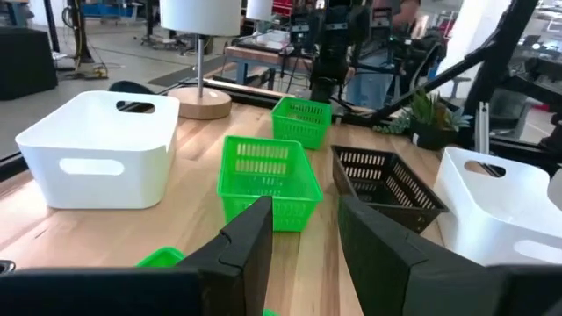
(1) The black basket @ (x=375, y=178): nearer than 0.17 meters to the end effector's fingertips? Answer yes or no.
Solution: no
(2) Tell me the distance from the viewpoint to the green basket @ (x=299, y=122).
Solution: 0.540 meters
(3) What advance is still needed to bring the fingertips level with the white basket @ (x=118, y=166)?
Solution: 0.195 meters
(4) Determine whether the white basket @ (x=118, y=166) is positioned to the right of the gripper in the frame. Answer yes or no.
Solution: no
